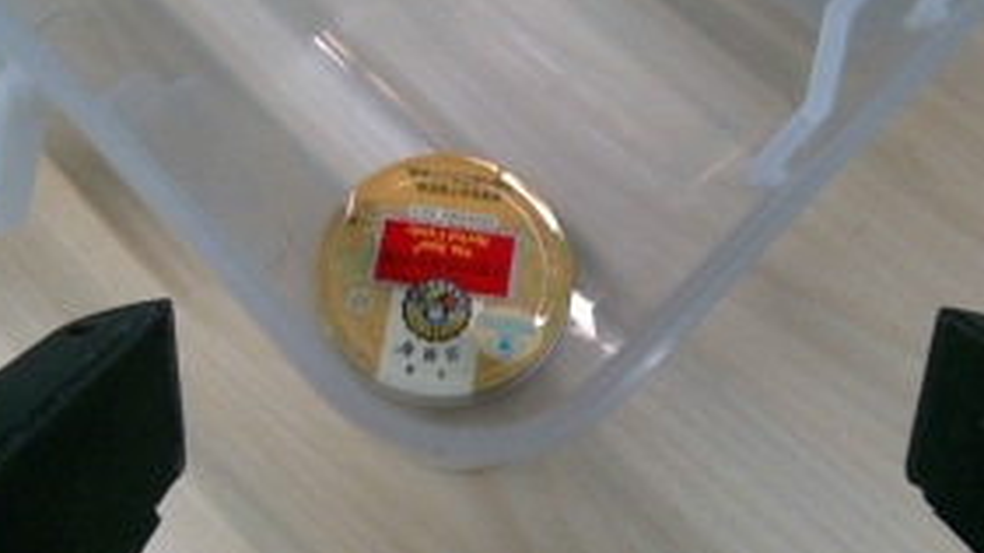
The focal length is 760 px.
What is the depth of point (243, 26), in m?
0.26
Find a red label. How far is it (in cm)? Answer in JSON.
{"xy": [446, 267], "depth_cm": 20.7}
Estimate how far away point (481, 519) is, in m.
0.21
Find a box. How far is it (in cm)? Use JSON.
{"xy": [709, 295], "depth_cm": 23.5}
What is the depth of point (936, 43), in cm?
26.5
